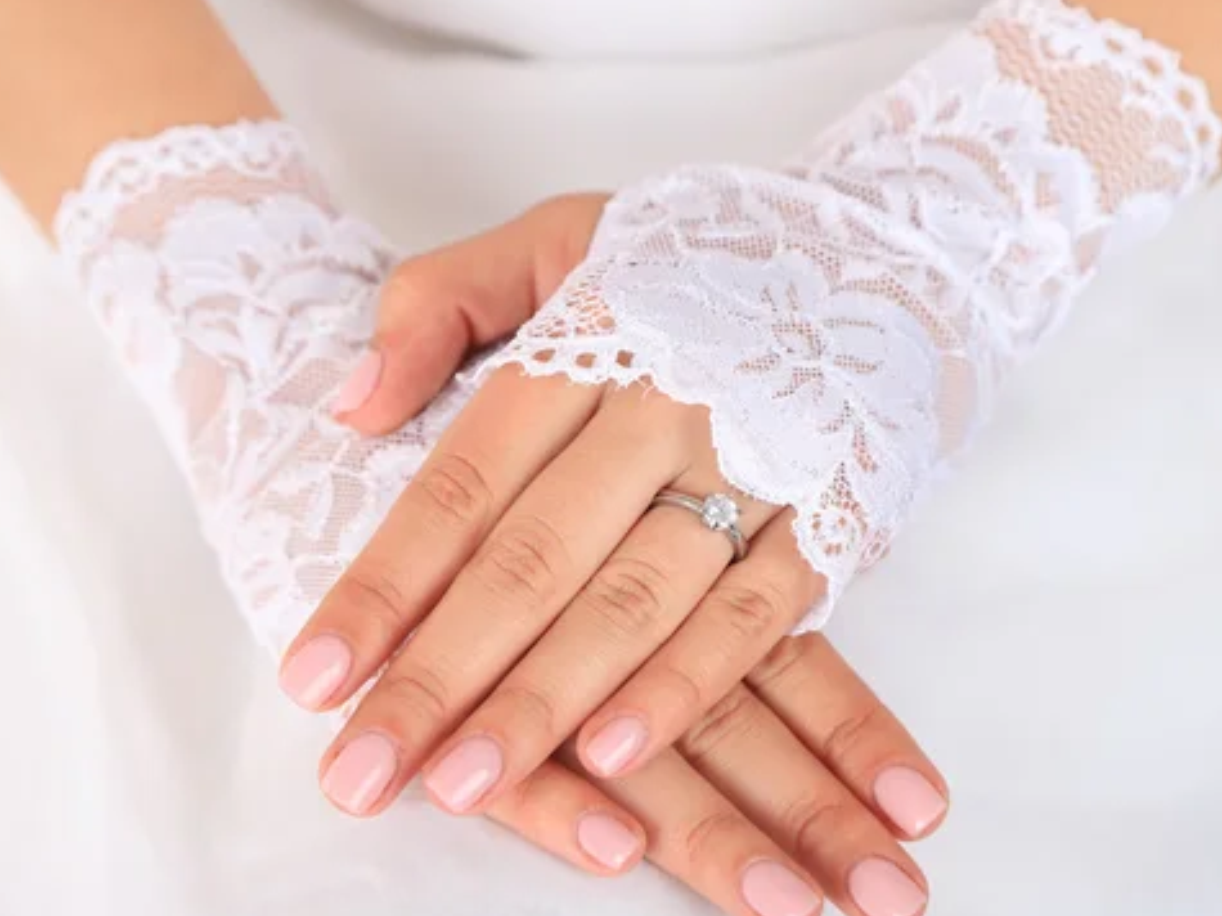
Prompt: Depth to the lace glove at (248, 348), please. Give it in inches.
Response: 15.7 in.

